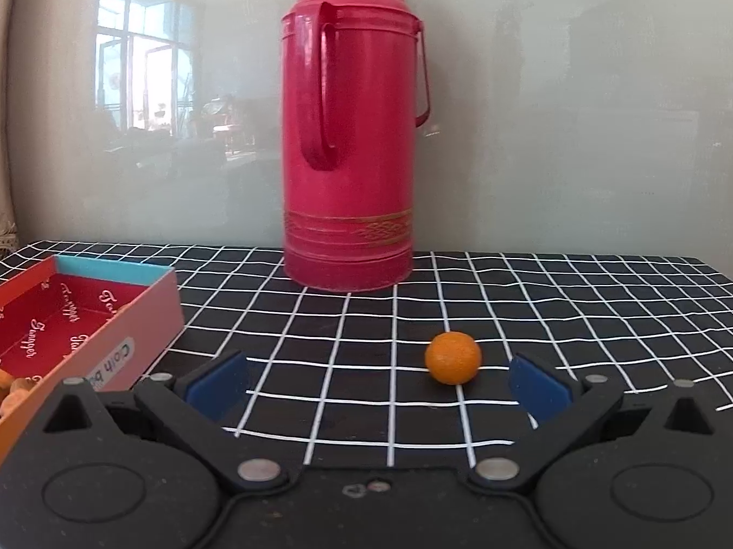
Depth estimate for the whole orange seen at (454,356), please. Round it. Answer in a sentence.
Relative to the camera, the whole orange seen at (454,356) sits at a depth of 26 centimeters.
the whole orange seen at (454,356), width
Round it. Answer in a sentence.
The whole orange seen at (454,356) measures 4 centimeters across.
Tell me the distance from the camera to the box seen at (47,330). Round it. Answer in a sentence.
Looking through the camera, the box seen at (47,330) is about 29 centimeters away.
